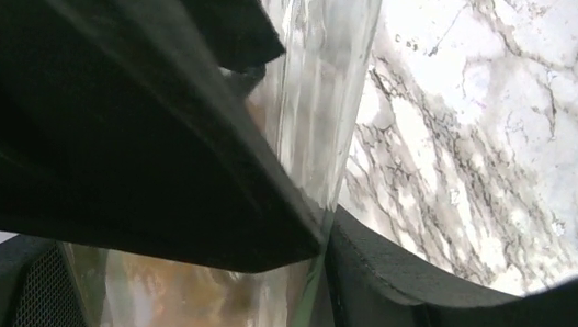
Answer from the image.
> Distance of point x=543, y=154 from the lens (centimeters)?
about 27.9 cm
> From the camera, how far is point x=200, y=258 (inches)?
about 3.1 in
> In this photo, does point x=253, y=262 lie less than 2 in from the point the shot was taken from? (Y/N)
N
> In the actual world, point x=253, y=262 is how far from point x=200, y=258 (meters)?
about 0.011 m
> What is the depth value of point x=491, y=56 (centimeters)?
about 29.6 cm
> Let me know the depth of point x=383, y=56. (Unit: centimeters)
about 37.6 cm
